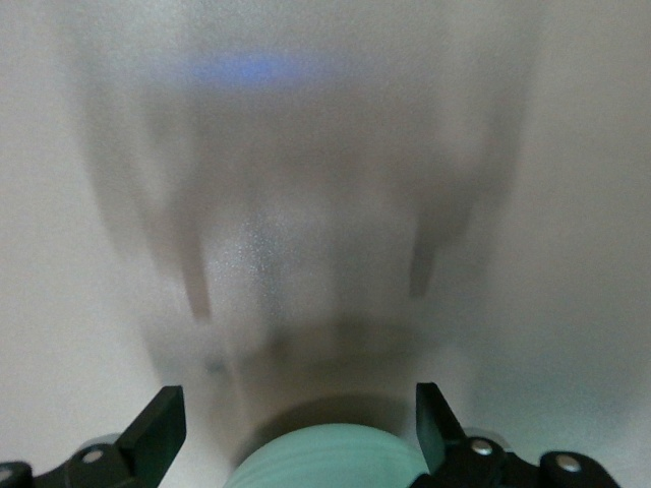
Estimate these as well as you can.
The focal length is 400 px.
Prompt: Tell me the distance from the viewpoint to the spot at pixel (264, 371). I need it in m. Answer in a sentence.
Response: The spot at pixel (264, 371) sits 0.186 m from the camera.

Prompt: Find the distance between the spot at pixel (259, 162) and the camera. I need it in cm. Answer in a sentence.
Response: The estimated depth of the spot at pixel (259, 162) from the camera is 14.2 cm.

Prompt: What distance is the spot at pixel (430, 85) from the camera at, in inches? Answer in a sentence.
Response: The spot at pixel (430, 85) is at a depth of 5.3 in.

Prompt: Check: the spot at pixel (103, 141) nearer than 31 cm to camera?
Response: yes

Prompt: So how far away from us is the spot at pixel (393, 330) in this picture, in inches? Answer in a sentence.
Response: The depth of the spot at pixel (393, 330) is 7.2 in.

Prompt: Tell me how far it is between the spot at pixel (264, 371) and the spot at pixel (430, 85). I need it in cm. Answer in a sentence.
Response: A string stretched from the spot at pixel (264, 371) to the spot at pixel (430, 85) would measure 14.2 cm.

